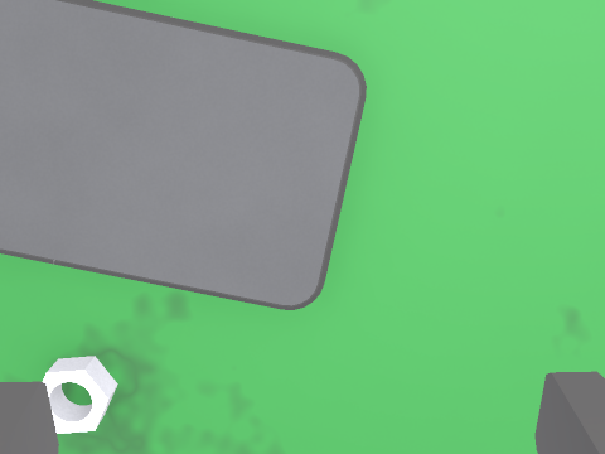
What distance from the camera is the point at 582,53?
0.612 ft

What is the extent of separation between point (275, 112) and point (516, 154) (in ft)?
0.224

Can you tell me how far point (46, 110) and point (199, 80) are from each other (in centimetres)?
4.2

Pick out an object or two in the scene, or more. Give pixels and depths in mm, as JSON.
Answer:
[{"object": "phone", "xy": [125, 144], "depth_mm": 184}, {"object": "nut", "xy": [86, 376], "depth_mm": 197}]

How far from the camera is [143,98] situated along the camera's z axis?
0.182m

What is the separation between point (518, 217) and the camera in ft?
0.644

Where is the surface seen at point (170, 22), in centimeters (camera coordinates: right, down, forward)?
(-3.4, -5.3, 17.8)

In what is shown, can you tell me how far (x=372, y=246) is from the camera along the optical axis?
0.198 metres

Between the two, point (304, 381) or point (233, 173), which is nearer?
point (233, 173)

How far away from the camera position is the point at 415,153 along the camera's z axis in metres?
0.193

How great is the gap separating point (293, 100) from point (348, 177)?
28 millimetres

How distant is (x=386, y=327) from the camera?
0.204 meters

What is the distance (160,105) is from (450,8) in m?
0.081

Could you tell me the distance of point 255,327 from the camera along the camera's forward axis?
204mm

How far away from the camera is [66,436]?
21.2cm

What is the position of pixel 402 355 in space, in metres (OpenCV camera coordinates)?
(0.030, 0.038, 0.206)
